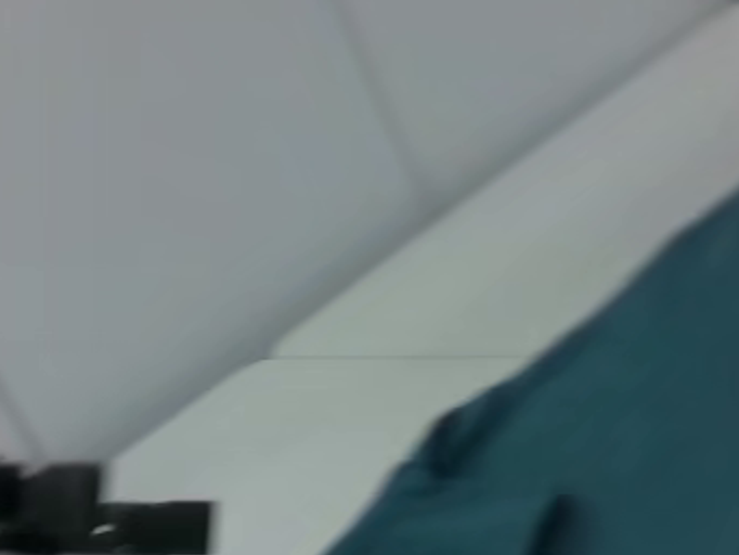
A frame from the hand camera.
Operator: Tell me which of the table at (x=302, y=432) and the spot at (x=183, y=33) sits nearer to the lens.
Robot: The closer one is the table at (x=302, y=432).
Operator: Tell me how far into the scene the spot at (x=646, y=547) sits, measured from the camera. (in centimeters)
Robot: It's about 48.3 centimeters away.
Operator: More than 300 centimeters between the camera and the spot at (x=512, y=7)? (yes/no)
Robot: no
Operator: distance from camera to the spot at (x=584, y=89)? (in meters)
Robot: 1.190 meters.
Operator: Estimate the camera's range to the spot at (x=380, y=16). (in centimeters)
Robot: Roughly 107.4 centimeters from the viewpoint.
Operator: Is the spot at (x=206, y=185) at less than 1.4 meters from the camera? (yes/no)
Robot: yes
